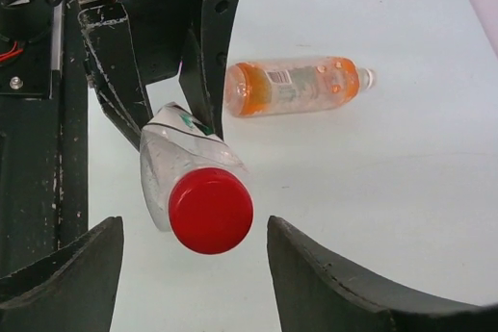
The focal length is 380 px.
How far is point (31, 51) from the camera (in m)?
0.455
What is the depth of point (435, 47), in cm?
63.9
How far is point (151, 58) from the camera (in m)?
0.237
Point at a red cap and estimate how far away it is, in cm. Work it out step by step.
Location: (210, 203)
Endpoints: (179, 181), (240, 241)
Size in the image = √((240 − 179)² + (241 − 181)²) = 86 px
Physical size ≈ 3.3 cm
Depth = focal length × physical size / size in the image = 380 × 3.3 / 86 = 14.6 cm
